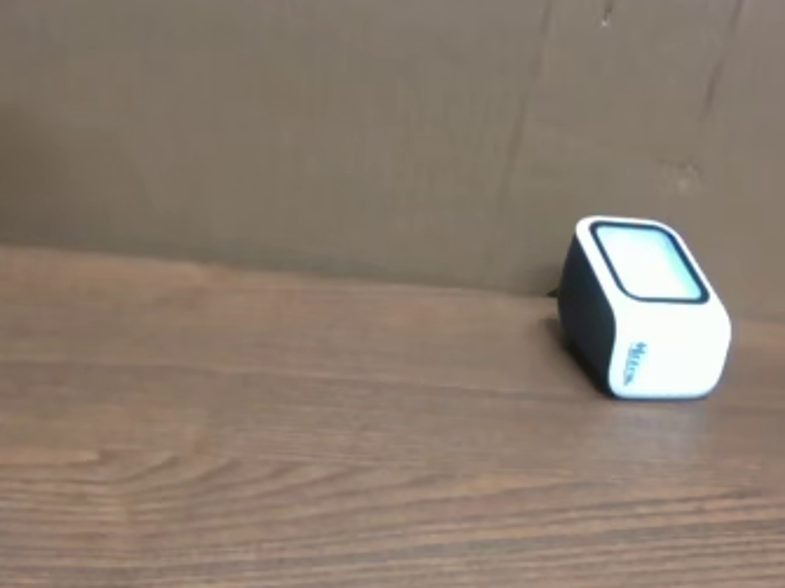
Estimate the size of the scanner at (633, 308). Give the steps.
Physical size ≈ 11.5 cm
Endpoints: (558, 308), (725, 308)
Apparent size = 725 − 558 = 167 px
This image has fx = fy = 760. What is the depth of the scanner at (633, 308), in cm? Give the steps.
Depth = focal length × physical size ÷ apparent size = 760 × 11.5 ÷ 167 = 52.3 cm
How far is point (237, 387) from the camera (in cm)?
45.9
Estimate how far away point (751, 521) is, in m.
0.418
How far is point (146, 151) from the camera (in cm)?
58.3
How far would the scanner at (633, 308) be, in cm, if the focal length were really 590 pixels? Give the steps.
Depth = focal length × physical size ÷ apparent size = 590 × 11.5 ÷ 167 = 40.6 cm
